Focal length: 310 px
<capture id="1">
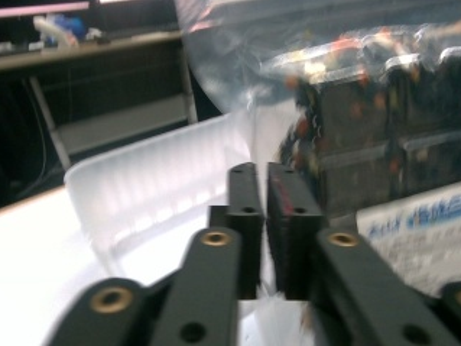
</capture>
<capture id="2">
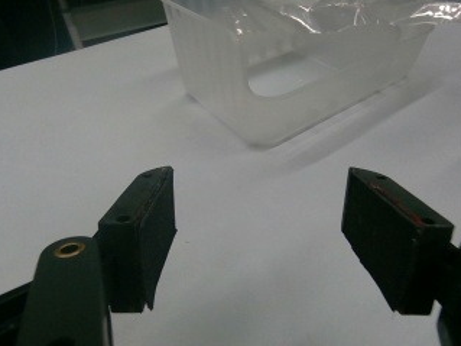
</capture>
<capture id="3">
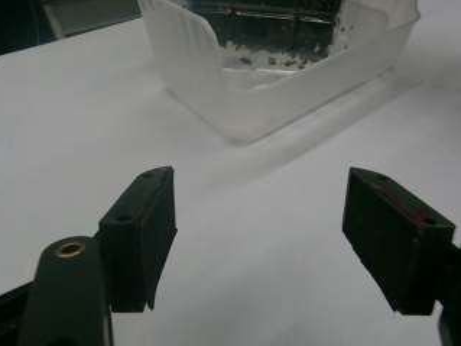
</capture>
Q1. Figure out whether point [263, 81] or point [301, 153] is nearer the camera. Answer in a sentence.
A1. Of point [301, 153] and point [263, 81], the lower depth value goes to point [301, 153].

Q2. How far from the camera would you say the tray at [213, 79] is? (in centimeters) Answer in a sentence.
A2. The tray at [213, 79] lies at roughly 22 cm from the camera.

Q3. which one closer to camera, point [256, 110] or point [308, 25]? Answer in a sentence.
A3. Of point [256, 110] and point [308, 25], nearest the camera position is point [256, 110].

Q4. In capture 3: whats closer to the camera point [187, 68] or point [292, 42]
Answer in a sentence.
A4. Of point [187, 68] and point [292, 42], nearest the camera position is point [187, 68].

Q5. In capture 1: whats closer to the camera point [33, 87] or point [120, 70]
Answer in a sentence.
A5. Of the two, point [33, 87] and point [120, 70], the one nearest the camera is point [33, 87].

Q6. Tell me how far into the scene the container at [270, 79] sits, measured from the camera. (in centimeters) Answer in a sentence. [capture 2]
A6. The distance between the lens and the container at [270, 79] is 34 cm.

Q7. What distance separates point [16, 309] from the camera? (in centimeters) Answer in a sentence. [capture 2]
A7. Seen from the camera, point [16, 309] lies at a depth of 6 cm.

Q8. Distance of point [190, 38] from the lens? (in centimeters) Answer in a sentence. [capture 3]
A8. Relative to the camera, point [190, 38] sits at a depth of 22 cm.

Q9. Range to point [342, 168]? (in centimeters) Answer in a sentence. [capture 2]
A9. The distance between the lens and point [342, 168] is 24 cm.

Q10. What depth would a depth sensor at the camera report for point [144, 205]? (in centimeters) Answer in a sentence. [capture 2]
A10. The camera's distance to point [144, 205] comes out to 8 cm.

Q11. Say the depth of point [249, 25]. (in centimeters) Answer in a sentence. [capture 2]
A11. From the lens, point [249, 25] is about 35 cm away.

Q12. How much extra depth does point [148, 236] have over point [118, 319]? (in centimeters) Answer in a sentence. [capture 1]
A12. Point [148, 236] sits deeper in the scene than point [118, 319], by 28 cm.

